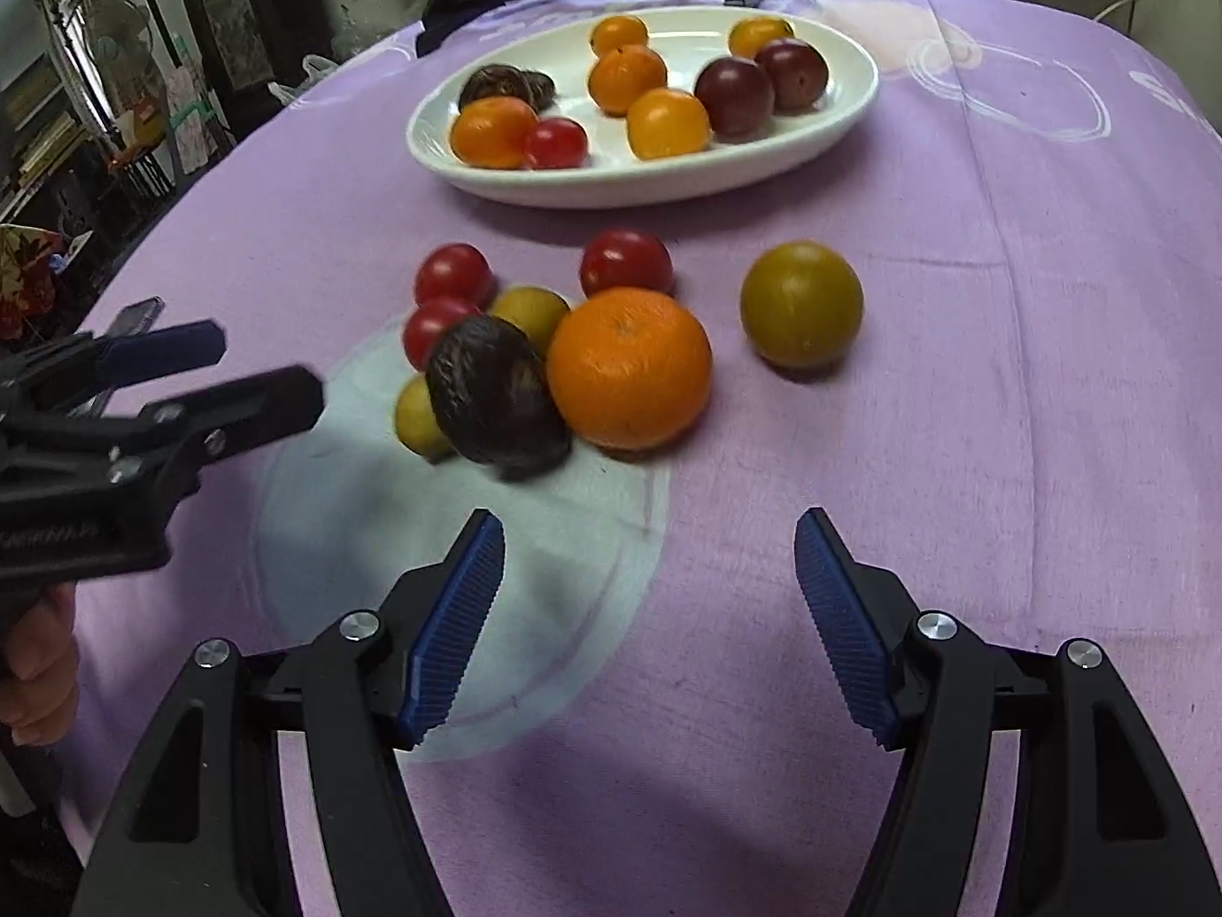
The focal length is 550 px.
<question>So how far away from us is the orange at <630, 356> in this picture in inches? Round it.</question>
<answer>5</answer>
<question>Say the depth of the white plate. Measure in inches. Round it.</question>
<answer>13</answer>
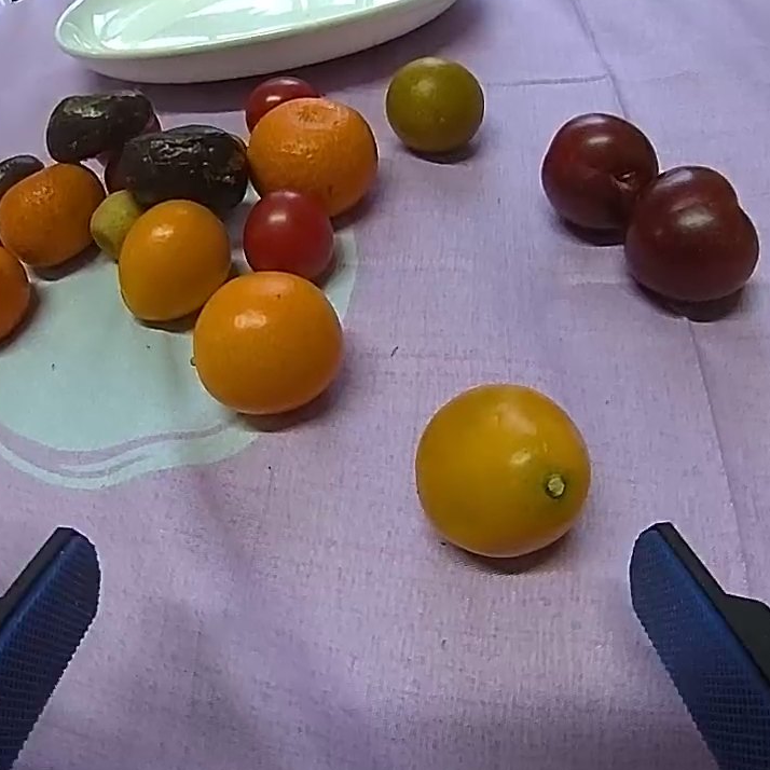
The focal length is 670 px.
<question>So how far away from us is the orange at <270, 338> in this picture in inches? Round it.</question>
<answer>6</answer>
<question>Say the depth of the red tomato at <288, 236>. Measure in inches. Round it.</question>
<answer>8</answer>
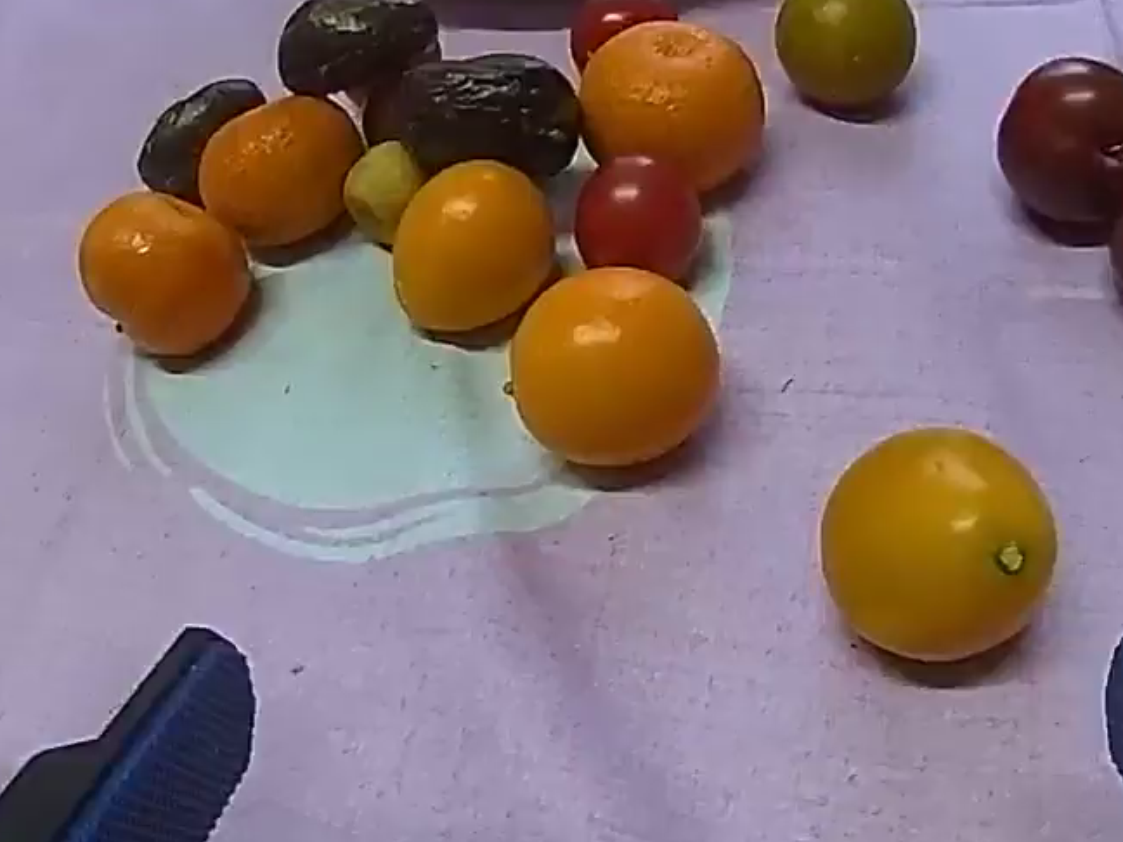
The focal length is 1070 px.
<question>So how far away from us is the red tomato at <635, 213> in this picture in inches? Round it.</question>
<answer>9</answer>
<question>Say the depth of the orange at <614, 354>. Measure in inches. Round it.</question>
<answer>8</answer>
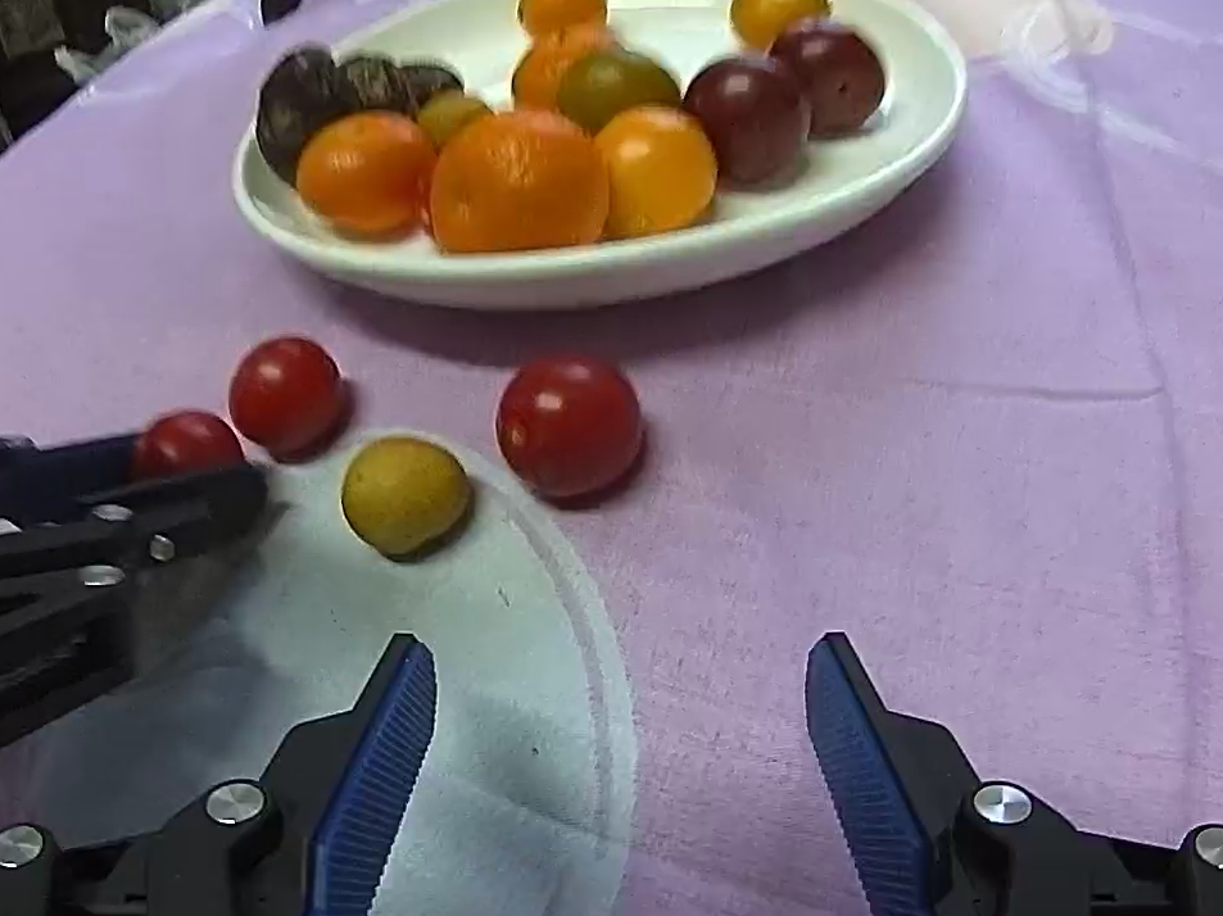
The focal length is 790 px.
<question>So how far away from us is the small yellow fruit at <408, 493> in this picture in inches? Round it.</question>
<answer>6</answer>
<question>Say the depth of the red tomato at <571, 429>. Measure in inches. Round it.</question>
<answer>6</answer>
